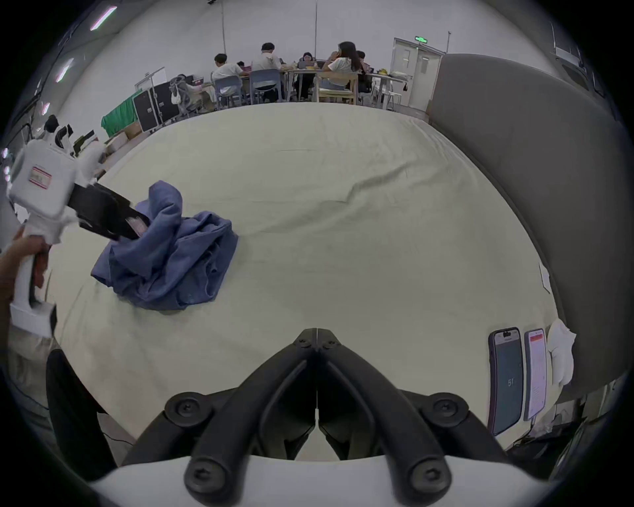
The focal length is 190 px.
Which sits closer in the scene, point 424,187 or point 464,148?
point 424,187

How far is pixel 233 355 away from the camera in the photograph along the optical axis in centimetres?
17.2

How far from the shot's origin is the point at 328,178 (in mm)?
366

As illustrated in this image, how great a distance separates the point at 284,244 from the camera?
0.262 meters

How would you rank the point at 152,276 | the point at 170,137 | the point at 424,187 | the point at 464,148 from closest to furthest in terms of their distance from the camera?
the point at 152,276 → the point at 424,187 → the point at 464,148 → the point at 170,137

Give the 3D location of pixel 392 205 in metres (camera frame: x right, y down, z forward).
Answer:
(0.139, -0.090, 0.323)

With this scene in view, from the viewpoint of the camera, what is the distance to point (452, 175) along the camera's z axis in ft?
1.410

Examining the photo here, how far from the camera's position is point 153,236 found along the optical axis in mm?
162

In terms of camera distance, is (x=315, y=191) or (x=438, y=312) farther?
(x=315, y=191)

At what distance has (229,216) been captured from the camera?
0.969ft

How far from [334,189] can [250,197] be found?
16.0 cm

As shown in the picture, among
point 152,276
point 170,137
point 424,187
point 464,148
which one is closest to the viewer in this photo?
point 152,276

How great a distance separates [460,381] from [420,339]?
0.085m

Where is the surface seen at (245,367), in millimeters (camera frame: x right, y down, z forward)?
(-75, 119, 166)

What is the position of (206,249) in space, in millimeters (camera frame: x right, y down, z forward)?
(-141, -6, 214)

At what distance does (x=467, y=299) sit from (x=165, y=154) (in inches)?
38.88

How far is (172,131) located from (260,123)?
0.705 meters

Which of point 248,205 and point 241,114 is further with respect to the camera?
point 241,114

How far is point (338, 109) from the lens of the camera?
31.92 inches

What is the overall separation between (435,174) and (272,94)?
3372 mm

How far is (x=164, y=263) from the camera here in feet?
0.608

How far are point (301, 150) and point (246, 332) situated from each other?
451 mm

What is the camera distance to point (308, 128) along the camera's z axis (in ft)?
1.868
